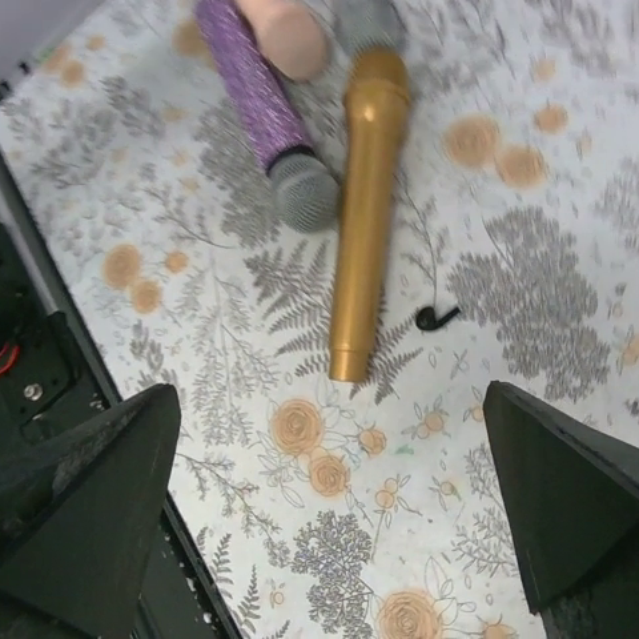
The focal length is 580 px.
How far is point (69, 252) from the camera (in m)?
0.520
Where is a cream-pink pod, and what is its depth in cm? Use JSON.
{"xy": [288, 29], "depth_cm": 42.9}
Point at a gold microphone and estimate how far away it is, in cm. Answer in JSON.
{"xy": [377, 99], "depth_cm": 39.8}
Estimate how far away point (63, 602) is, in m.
0.087
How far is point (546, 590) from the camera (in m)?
0.109
